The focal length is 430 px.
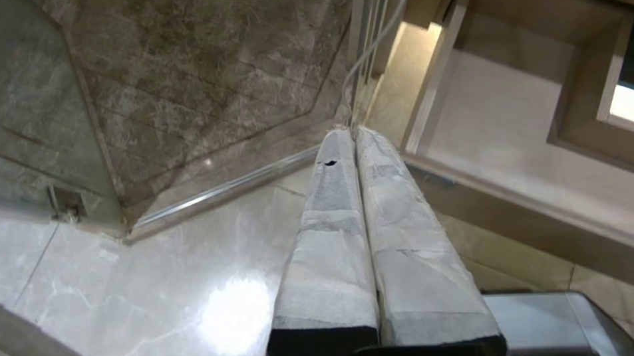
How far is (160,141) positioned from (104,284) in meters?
0.339

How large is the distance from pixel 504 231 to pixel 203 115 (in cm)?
69.4

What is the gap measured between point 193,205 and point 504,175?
0.645 m

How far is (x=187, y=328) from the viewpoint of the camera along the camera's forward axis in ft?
3.068

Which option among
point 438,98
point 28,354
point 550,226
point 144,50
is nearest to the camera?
point 550,226

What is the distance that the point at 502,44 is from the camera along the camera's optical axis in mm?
819

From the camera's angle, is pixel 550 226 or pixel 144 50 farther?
pixel 144 50

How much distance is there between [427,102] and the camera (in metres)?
0.681

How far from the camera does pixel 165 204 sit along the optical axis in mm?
963

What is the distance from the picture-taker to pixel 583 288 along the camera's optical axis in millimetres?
977

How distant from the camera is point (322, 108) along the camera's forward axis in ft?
3.369

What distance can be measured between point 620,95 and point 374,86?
0.498 meters

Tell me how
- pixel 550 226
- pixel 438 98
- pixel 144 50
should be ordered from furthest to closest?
pixel 144 50 > pixel 438 98 > pixel 550 226

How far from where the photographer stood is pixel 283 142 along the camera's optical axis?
1005 mm

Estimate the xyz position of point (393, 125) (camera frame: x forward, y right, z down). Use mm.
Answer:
(1041, 185, -130)

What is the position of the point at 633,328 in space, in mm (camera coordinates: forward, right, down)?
(971, 704, 335)

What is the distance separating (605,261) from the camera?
0.695m

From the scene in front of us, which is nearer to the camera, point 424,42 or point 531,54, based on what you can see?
point 531,54

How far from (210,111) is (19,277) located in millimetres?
556

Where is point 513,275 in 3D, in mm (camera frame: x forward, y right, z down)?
(984, 446, 220)

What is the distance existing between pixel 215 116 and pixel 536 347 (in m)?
0.797

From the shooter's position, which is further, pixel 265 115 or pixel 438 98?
pixel 265 115

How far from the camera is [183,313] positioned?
941mm
